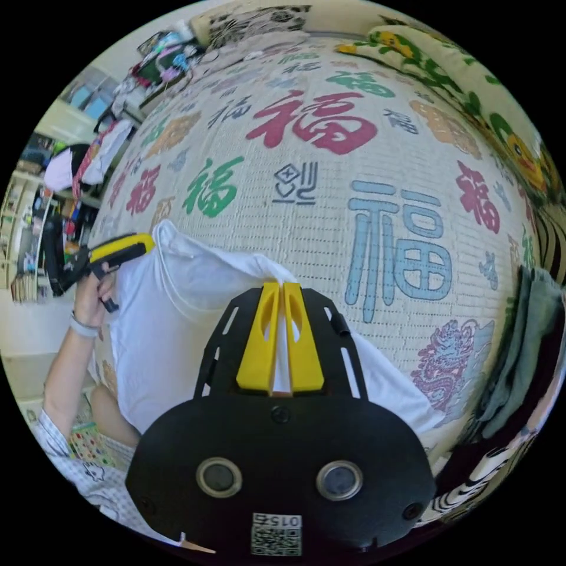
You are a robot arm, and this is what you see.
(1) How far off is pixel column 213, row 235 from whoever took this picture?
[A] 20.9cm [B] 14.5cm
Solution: A
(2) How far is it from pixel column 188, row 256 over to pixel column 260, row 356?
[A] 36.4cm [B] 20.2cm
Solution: B
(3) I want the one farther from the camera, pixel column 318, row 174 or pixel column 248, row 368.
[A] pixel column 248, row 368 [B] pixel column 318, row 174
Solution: B
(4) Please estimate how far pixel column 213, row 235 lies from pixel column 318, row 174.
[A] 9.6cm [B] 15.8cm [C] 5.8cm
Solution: B
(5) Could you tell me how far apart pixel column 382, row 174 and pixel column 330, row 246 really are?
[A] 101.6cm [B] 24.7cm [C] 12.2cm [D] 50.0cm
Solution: C
